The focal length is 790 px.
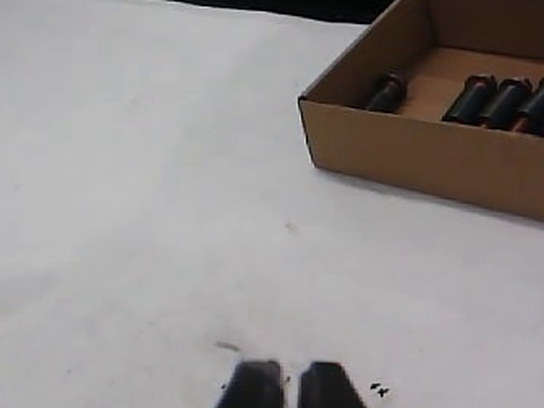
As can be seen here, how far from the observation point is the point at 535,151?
0.38 metres

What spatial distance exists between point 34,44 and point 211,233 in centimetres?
33.5

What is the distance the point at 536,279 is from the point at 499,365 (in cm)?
5.4

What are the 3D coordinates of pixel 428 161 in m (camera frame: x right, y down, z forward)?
(0.082, -0.022, 0.414)

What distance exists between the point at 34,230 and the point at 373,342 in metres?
0.23

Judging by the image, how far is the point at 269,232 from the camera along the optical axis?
1.426 feet

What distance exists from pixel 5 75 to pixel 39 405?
359mm

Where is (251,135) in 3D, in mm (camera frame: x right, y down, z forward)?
(-13, -44, 512)

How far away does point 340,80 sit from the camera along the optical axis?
0.49 m

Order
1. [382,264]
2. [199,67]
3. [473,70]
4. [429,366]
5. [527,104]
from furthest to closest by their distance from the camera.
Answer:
[199,67] > [473,70] > [527,104] > [382,264] > [429,366]

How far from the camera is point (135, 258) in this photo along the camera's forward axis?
0.44 meters

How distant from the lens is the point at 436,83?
520 mm

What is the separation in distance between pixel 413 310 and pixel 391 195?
0.09 metres

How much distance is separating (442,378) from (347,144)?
151 mm

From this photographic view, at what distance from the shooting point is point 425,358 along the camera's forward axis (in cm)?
34.9

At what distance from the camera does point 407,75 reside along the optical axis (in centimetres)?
53.8

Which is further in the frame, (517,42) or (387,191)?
(517,42)

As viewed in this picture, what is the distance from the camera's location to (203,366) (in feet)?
1.22

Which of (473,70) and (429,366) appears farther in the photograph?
(473,70)

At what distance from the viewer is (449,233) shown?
40.5 centimetres

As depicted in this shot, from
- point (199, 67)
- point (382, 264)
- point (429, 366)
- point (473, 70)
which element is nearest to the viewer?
point (429, 366)

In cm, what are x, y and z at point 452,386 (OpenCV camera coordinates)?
(7.7, 7.7, 33.5)
